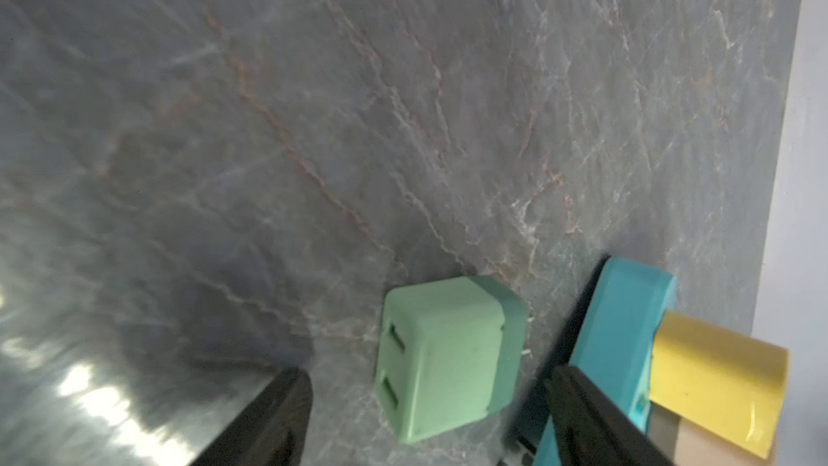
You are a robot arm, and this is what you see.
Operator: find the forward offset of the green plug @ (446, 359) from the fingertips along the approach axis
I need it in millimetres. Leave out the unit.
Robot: 5
